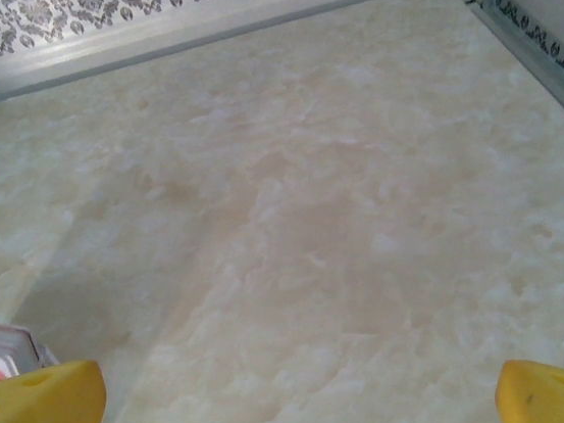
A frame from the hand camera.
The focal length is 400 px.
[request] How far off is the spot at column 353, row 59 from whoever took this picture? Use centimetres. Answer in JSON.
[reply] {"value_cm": 42.2}
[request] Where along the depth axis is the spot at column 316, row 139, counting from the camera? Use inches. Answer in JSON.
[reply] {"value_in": 14.3}
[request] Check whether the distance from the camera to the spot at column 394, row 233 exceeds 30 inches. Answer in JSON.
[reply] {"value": false}
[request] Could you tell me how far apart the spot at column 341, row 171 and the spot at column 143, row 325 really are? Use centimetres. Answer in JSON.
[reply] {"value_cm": 19.4}
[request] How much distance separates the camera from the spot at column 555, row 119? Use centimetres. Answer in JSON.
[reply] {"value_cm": 32.7}
